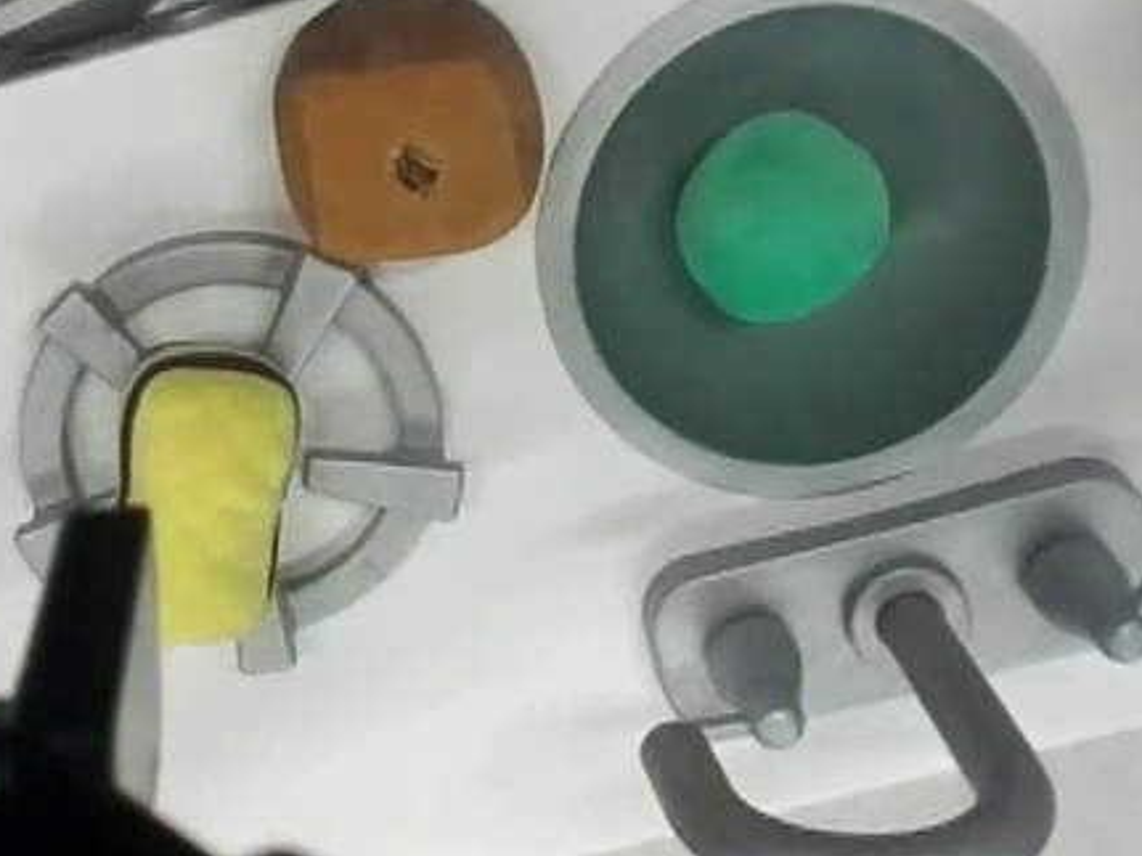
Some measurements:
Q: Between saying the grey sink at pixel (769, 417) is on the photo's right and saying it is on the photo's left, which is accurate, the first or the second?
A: The first.
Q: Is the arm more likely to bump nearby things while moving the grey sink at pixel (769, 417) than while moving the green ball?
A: Yes.
